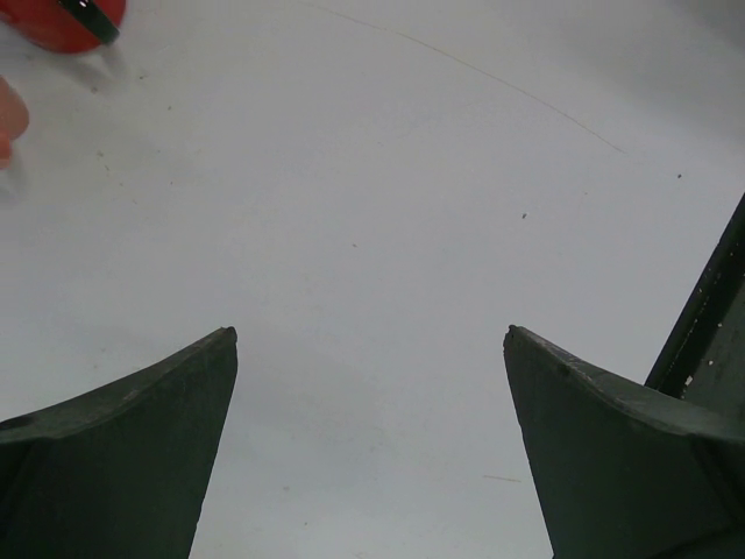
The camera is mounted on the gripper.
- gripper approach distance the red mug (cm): 22
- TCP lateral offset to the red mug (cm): 19 left
